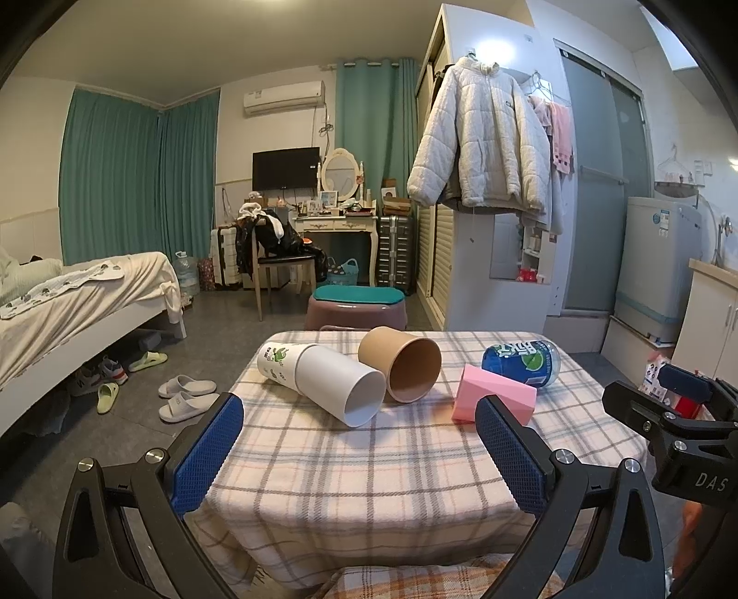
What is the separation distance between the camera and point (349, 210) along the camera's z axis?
2.40 meters

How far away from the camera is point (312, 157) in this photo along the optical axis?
254.2cm

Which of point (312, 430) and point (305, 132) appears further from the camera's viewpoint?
point (305, 132)

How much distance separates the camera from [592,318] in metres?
1.35

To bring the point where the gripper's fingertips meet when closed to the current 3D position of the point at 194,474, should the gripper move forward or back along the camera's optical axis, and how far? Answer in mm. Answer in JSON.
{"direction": "back", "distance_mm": 65}

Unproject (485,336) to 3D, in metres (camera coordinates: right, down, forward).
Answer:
(0.260, 0.042, 0.540)

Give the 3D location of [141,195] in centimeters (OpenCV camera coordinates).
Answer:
(-265.4, -148.3, 249.2)

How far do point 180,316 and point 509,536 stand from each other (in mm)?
1915

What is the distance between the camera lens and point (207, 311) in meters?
2.18

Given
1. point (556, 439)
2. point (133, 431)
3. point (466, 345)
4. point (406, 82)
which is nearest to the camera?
point (556, 439)

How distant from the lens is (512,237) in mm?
1377

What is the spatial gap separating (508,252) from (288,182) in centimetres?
225.7

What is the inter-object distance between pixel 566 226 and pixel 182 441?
1.72 metres

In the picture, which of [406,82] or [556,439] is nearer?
[556,439]

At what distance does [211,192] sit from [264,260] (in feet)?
5.86

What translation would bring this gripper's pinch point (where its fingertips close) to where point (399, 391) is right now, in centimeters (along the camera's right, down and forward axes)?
(5.6, 6.8, 24.3)

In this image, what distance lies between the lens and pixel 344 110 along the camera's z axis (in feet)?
7.74

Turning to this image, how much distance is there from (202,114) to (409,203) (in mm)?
2806

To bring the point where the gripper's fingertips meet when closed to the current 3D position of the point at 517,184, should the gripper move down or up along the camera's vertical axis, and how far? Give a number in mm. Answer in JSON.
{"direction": "up", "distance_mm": 580}

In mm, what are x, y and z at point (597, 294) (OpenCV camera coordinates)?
(1515, -135, 1321)

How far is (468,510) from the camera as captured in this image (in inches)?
7.79

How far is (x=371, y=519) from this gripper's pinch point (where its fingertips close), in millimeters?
157

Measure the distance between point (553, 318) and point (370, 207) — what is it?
71.06 inches

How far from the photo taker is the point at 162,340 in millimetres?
1621

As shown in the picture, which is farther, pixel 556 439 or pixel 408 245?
pixel 408 245

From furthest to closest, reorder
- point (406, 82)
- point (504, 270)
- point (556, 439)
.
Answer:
point (406, 82), point (504, 270), point (556, 439)

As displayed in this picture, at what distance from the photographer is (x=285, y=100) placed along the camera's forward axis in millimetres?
2256
